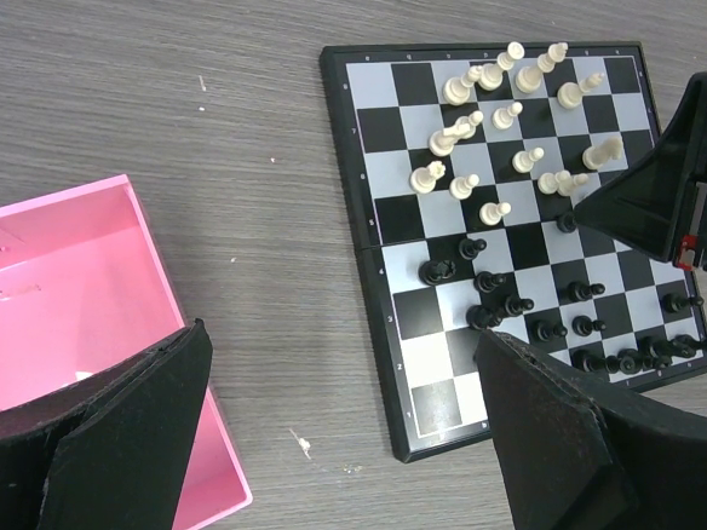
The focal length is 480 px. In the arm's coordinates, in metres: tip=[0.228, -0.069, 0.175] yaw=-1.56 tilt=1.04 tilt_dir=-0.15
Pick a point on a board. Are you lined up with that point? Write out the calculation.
Board: at (435, 405)
Going straight down, the gripper lands at: (282, 346)
Error right in the image ~ 0.099 m
Error up in the image ~ -0.038 m
Image right, in the arm's axes = (cos(yaw), sin(yaw)) = (cos(-1.56), sin(-1.56)) = (0.011, -1.000)
Image up, in the arm's axes = (-sin(yaw), cos(yaw)) = (1.000, 0.011)
Move = error right * image right + error up * image up = 0.099 * (0.011, -1.000) + (-0.038) * (1.000, 0.011) = (-0.037, -0.099) m
Target = tip + move = (0.228, -0.069) + (-0.037, -0.099) = (0.191, -0.168) m
Length of the move = sqrt((-0.037)**2 + (-0.099)**2) = 0.106 m
Lined up (within 0.02 m)? 0.106 >= 0.02, so no
